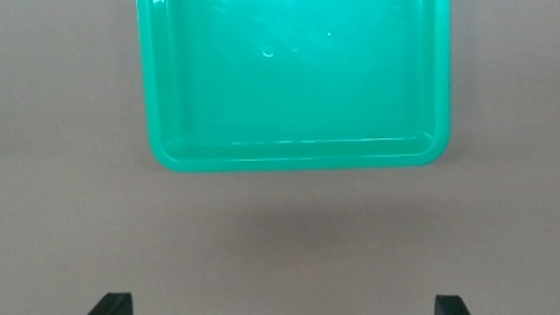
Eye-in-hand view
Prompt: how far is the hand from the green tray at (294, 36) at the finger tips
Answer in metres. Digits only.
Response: 0.435

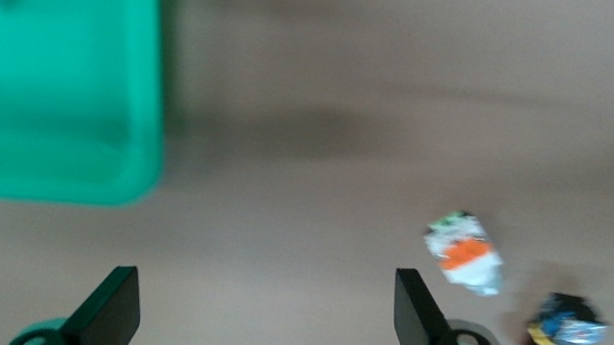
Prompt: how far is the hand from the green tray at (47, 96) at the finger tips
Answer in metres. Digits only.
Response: 0.195

